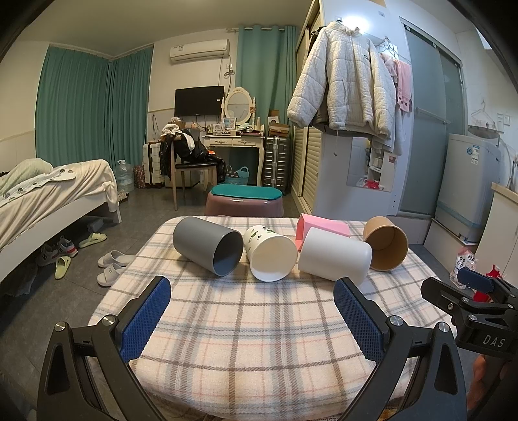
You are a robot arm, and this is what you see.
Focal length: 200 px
### What is the distance between the grey cup @ [207, 245] and the plain white cup @ [335, 258], measured point to point, in cm?
17.6

### Given the white paper cup @ [270, 253] and the bench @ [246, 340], return the one closer to the camera.
bench

### open gripper how much for the grey cup @ [207, 245], in cm?
6.7

### longest dimension the grey cup @ [207, 245]
[cm]
11.7

### Range to the grey cup @ [207, 245], in cm?
26.7

### Is the brown paper cup @ [385, 243] or the plain white cup @ [335, 258] the nearer one?
plain white cup

